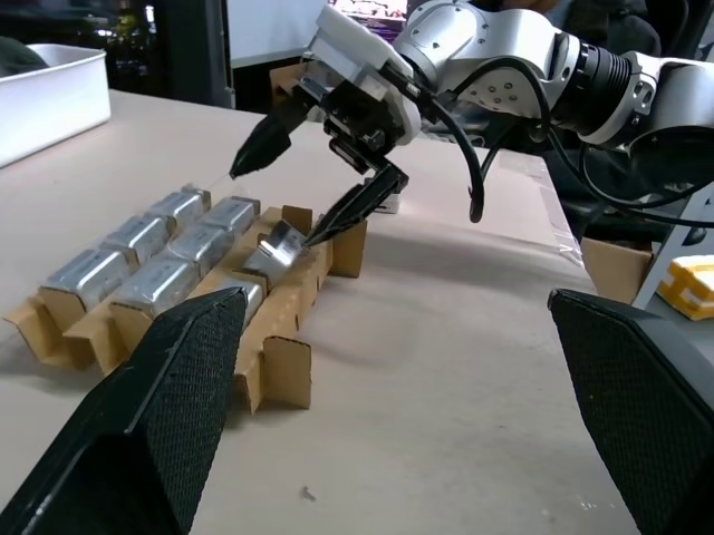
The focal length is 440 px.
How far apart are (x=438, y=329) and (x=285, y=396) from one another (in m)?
0.12

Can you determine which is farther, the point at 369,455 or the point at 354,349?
the point at 354,349

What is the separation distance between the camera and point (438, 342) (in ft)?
0.98

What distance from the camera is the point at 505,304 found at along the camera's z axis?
13.48 inches

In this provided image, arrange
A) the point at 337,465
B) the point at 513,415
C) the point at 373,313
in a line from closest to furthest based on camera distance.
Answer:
the point at 337,465 → the point at 513,415 → the point at 373,313

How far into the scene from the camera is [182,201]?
1.106 ft

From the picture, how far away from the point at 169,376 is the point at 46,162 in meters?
0.55

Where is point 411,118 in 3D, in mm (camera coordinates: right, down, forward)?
(33, -93, 267)

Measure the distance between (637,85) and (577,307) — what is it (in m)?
0.29

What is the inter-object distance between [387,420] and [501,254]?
0.22 metres

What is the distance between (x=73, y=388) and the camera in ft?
0.79

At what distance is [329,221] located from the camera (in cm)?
27.5

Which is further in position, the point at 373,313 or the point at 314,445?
the point at 373,313

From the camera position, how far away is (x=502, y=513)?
0.671 feet

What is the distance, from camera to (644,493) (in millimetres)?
69

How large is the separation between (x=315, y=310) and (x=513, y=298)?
6.22 inches

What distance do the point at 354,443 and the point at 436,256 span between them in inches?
8.10

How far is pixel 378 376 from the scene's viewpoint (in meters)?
0.27

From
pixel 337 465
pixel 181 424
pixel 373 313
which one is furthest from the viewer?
pixel 373 313

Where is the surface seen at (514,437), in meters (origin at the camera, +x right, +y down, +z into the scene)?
(0.087, 0.091, 0.241)

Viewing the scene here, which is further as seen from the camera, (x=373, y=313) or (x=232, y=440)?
(x=373, y=313)

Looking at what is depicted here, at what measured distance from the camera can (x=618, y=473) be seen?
0.250 ft

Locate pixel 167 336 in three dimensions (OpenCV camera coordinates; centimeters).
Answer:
(-3.1, 1.0, 7.2)
